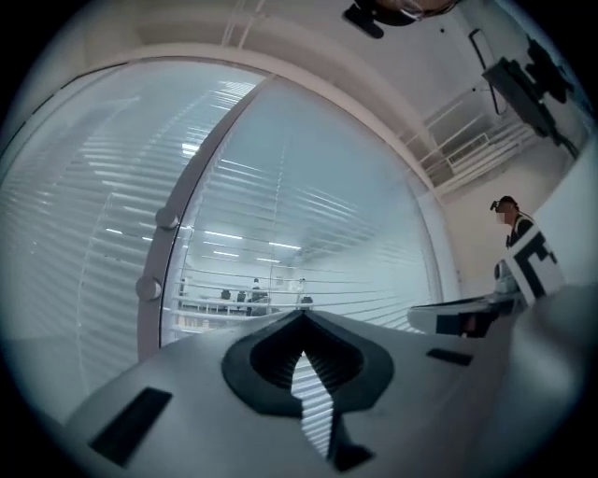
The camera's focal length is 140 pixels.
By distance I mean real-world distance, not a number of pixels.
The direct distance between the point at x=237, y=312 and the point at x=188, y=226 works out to 0.155 metres.
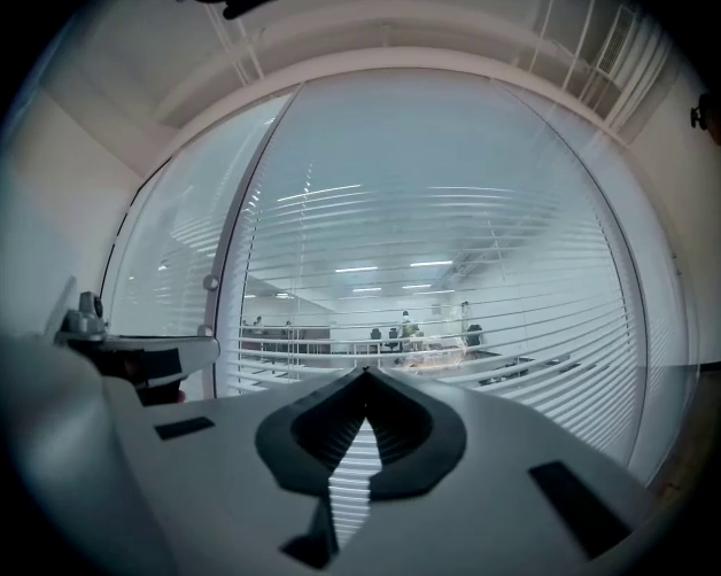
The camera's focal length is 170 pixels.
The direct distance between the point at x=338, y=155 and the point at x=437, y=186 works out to 0.247 metres.
